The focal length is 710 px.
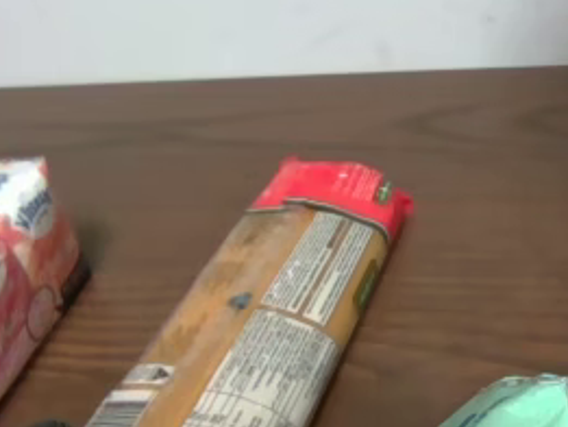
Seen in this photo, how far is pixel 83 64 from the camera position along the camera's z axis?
2.195ft

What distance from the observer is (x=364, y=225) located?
37.9 cm

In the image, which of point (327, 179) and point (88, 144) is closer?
point (327, 179)

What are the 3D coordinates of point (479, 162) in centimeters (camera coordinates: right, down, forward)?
(13.3, -3.5, 46.5)

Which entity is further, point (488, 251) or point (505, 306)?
point (488, 251)

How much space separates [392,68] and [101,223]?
278 mm

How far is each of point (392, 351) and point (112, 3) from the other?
427 mm

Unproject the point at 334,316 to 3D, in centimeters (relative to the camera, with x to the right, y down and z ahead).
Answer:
(2.4, 4.8, 33.2)

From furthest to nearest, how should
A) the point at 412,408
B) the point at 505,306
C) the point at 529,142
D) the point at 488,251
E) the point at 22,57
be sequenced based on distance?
1. the point at 22,57
2. the point at 529,142
3. the point at 488,251
4. the point at 505,306
5. the point at 412,408

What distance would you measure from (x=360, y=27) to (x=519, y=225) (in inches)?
10.38

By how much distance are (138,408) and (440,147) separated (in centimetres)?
28.3

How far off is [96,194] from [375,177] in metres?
0.201

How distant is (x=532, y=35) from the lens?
565 millimetres

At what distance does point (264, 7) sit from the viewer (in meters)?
0.602

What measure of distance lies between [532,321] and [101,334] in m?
0.220

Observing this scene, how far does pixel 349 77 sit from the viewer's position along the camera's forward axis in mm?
614

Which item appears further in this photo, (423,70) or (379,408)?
(423,70)

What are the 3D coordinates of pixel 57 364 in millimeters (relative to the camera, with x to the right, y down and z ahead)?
(-108, 74, 374)

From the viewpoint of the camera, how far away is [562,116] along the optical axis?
499 mm

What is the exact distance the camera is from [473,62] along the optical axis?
1.931 feet

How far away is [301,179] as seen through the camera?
412 millimetres

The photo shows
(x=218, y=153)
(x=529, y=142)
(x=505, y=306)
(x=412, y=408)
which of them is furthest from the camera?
(x=218, y=153)

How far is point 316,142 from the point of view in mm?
524
